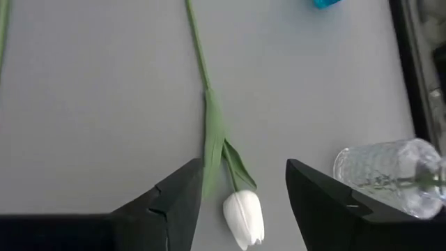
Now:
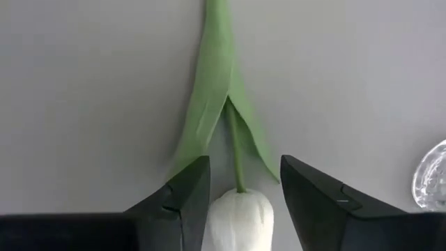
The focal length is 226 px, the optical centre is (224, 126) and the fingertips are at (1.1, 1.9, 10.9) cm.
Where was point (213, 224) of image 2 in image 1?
[227, 211]
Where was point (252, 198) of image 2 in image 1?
[245, 192]
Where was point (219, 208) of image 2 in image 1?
[229, 202]
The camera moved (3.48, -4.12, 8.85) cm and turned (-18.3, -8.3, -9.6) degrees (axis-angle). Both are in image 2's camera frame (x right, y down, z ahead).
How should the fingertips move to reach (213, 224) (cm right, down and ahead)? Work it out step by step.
Same point in image 1: (227, 211)
Lens distortion: small
Corrected for the turn = (227, 211) rotated by (18.3, 8.3, 9.6) degrees = (251, 138)
Disparity in y = 138 − 224 = -86 px
Pixels from centre = 138 − 126 = 12 px
Depth = (focal length × move down − pixels from centre × move ahead) ÷ disparity = (226 × (-4.12) − 12 × 8.85) ÷ (-86) = (-931.12 − 106.2) ÷ (-86) = -1037.32 ÷ (-86) = 12.1 cm
Right of the camera = (x − centre x) × depth ÷ focal length = (213 − 224) × 12.1 ÷ 226 = -0.6 cm
Down from the camera = (y − centre y) × depth ÷ focal length = (224 − 126) × 12.1 ÷ 226 = 5.2 cm
From the fingertips = (right, down, depth) − fingertips = (-0.6, 5.2, 12.1) − (1.1, 1.9, 10.9) = (-1.7, 3.3, 1.2) cm
Between the fingers? no
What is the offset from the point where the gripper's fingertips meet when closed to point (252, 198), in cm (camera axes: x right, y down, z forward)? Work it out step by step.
Same point in image 1: (245, 192)
Lens distortion: small
Corrected for the turn = (245, 192) rotated by (18.3, 8.3, 9.6) degrees = (272, 124)
Disparity in y = 124 − 198 = -74 px
Pixels from centre = 124 − 126 = -2 px
Depth = (focal length × move down − pixels from centre × move ahead) ÷ disparity = (226 × (-4.12) − (-2) × 8.85) ÷ (-74) = (-931.12 − (-17.7)) ÷ (-74) = -913.42 ÷ (-74) = 12.3 cm
Right of the camera = (x − centre x) × depth ÷ focal length = (252 − 224) × 12.3 ÷ 226 = 1.5 cm
Down from the camera = (y − centre y) × depth ÷ focal length = (198 − 126) × 12.3 ÷ 226 = 3.9 cm
From the fingertips = (right, down, depth) − fingertips = (1.5, 3.9, 12.3) − (1.1, 1.9, 10.9) = (0.4, 2.0, 1.4) cm
Between the fingers? no
